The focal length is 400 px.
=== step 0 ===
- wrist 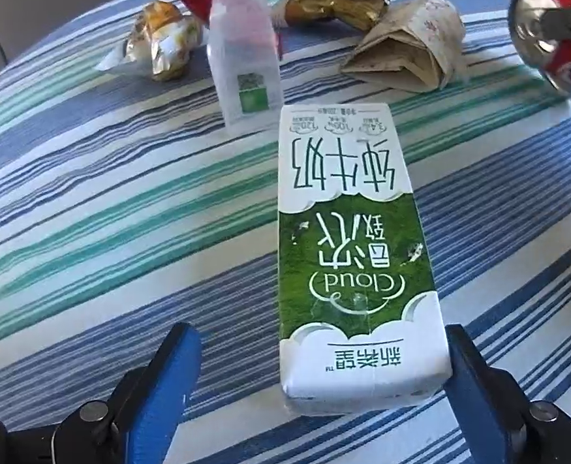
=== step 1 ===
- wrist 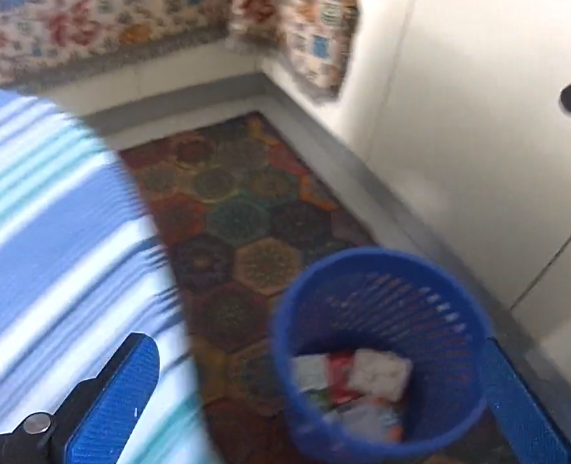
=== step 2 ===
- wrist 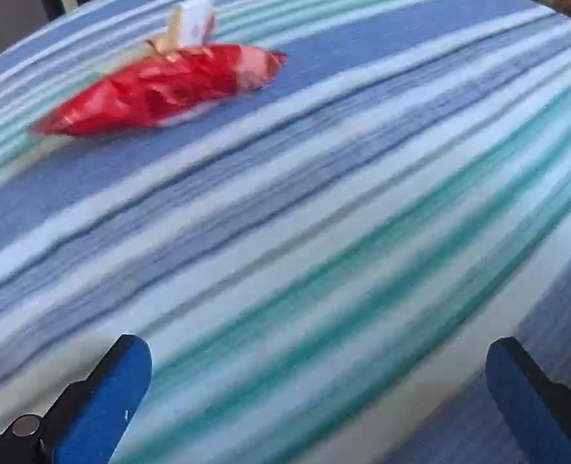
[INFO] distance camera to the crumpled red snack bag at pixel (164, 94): 17.8 centimeters
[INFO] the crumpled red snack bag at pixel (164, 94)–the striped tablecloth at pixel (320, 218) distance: 9.5 centimeters
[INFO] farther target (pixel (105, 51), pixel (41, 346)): pixel (105, 51)
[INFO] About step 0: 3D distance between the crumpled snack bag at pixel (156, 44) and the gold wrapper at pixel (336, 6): 13.2 centimeters
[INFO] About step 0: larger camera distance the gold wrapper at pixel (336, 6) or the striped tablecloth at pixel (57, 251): the gold wrapper
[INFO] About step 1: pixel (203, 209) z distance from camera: 85.1 centimeters
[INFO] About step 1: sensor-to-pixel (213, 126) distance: 105.9 centimeters
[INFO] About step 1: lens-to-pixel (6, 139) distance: 27.0 centimeters
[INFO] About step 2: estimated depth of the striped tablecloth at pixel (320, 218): 15.8 centimeters
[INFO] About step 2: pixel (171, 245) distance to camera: 15.4 centimeters
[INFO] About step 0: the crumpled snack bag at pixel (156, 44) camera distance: 23.5 centimeters
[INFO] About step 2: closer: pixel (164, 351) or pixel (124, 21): pixel (164, 351)
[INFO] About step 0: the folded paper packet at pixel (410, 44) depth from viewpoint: 21.2 centimeters
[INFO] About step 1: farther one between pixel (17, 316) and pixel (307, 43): pixel (307, 43)
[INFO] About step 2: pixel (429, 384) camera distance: 11.6 centimeters
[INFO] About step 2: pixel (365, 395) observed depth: 11.6 centimeters
